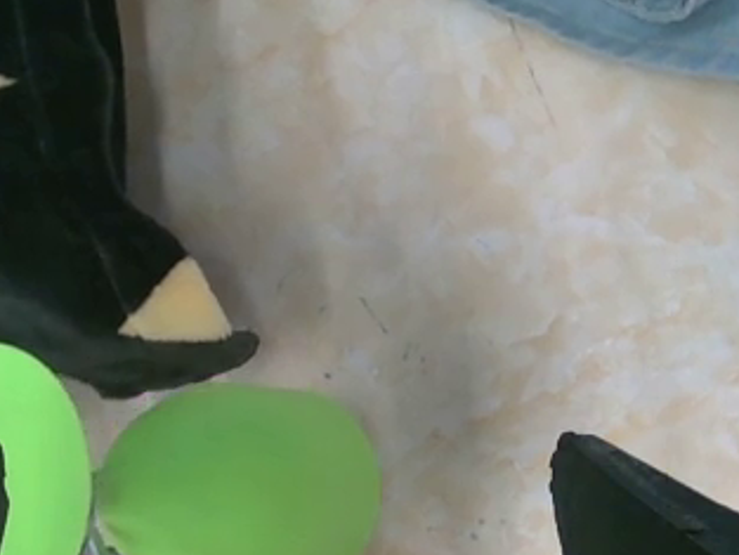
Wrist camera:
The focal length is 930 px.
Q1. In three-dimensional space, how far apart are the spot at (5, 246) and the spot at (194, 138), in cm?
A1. 17.0 centimetres

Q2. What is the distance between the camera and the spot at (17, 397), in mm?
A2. 222 millimetres

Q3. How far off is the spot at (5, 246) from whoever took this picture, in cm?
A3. 39.1 centimetres

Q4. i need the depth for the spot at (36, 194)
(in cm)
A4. 38.3 centimetres

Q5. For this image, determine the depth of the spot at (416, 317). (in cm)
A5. 46.9 centimetres

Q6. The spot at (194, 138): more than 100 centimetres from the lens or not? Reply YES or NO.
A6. NO

